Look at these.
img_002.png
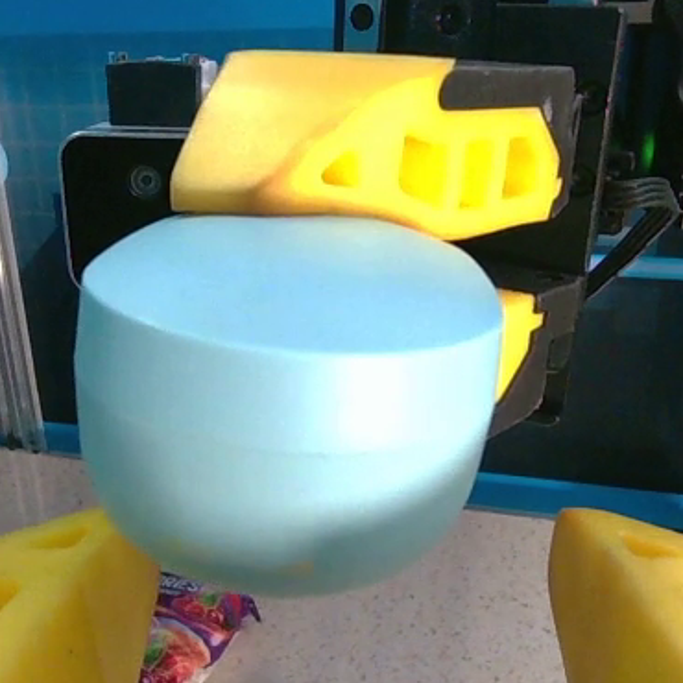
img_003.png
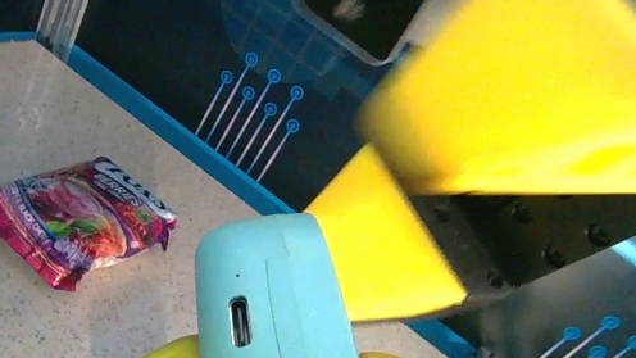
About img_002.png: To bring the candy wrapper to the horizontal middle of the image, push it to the right.
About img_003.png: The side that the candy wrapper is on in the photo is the left.
